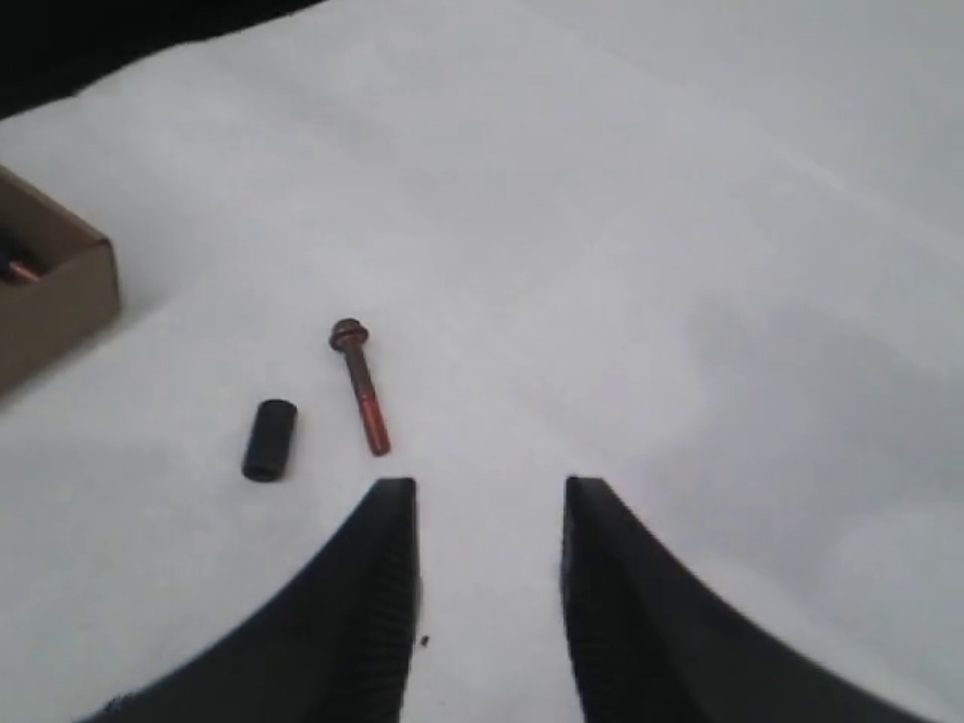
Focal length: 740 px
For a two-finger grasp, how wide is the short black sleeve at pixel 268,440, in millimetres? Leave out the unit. 17
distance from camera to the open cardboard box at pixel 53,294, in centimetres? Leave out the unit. 31.1
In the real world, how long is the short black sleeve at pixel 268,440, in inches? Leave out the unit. 1.4
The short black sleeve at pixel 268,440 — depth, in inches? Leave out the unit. 12.3
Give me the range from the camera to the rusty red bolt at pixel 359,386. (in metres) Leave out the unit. 0.338
